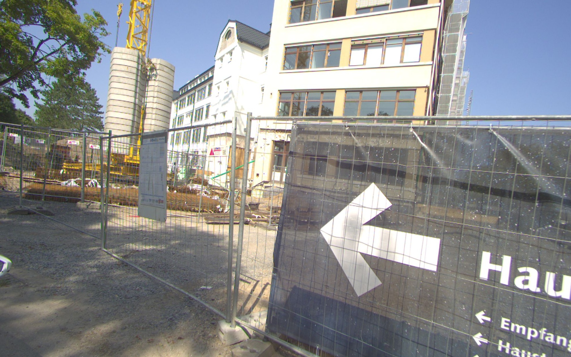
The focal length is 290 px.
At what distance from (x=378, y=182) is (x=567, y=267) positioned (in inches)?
44.7

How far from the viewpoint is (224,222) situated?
30.8 ft

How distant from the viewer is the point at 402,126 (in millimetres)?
2143

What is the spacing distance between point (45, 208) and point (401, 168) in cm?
814

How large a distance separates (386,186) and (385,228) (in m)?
0.30

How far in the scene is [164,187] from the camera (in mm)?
3525

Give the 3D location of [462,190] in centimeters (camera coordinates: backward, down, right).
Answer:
(-192, 3, 115)

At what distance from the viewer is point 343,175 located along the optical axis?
234 cm

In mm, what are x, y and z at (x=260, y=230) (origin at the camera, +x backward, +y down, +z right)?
(-8927, 1276, -803)

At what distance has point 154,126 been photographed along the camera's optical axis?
15.4 m

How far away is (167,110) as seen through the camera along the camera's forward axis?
16.0 meters

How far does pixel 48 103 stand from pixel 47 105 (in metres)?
0.56

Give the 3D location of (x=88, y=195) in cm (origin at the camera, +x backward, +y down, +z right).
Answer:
(-930, 28, -629)

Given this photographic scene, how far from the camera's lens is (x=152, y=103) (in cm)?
1539

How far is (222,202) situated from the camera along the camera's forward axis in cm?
1253

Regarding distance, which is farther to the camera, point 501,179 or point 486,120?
point 501,179

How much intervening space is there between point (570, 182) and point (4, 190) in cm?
1305

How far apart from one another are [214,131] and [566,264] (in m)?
40.7

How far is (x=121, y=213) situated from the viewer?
27.7ft

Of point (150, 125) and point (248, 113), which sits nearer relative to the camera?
point (248, 113)

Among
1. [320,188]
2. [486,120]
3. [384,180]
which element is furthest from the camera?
[320,188]

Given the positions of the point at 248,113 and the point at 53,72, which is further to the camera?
the point at 53,72

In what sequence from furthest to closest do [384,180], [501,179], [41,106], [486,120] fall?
[41,106] → [384,180] → [501,179] → [486,120]
